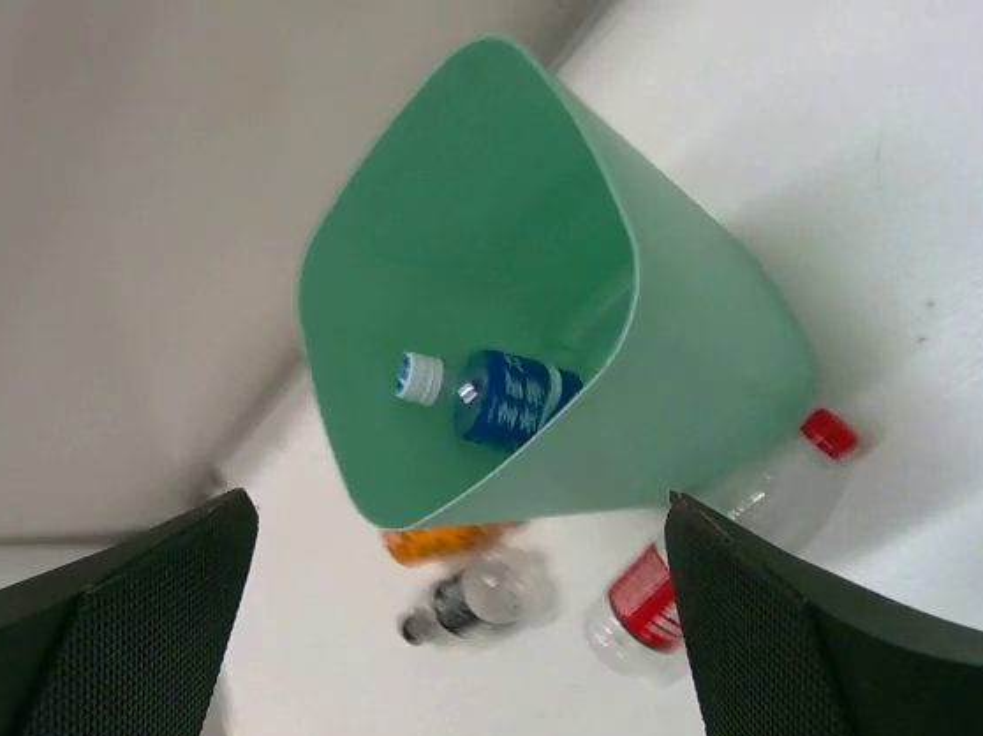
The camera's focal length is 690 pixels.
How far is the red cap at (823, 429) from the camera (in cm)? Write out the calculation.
Real size ≈ 3.2 cm
Edges: (808, 417), (851, 451)
Size in the image = √((851 - 808)² + (451 - 417)²) = 55 px
Distance = focal length × real size / size in the image = 690 × 3.2 / 55 = 40.1 cm
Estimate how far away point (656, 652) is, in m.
0.48
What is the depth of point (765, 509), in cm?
47.1
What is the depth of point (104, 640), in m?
0.09
